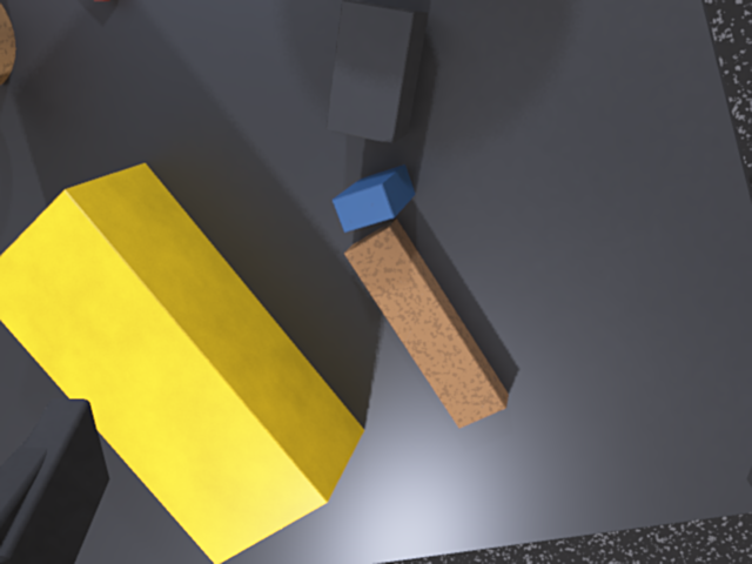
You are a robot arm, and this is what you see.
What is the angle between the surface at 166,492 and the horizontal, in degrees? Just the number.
0
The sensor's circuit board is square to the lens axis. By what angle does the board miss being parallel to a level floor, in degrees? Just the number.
25
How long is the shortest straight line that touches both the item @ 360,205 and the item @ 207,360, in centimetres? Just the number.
11.6
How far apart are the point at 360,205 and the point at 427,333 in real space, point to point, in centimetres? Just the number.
11.1
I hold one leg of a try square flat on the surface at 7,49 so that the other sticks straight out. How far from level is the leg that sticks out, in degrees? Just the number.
8
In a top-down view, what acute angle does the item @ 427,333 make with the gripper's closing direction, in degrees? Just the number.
56
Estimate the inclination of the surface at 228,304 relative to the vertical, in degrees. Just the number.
0
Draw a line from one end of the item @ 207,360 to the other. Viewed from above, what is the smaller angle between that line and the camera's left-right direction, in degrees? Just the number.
50
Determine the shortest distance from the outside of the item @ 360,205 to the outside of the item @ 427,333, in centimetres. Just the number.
1.2
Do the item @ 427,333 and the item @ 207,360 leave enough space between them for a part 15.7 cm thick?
no
